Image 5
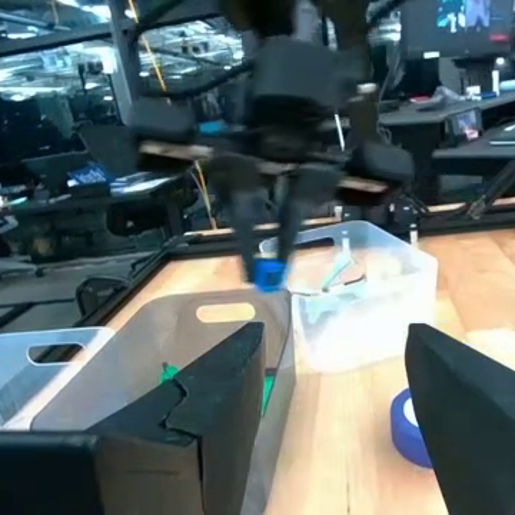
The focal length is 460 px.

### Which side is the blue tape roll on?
right

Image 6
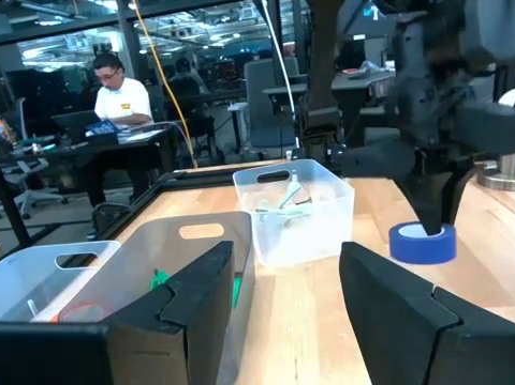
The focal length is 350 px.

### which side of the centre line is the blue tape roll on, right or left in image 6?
right

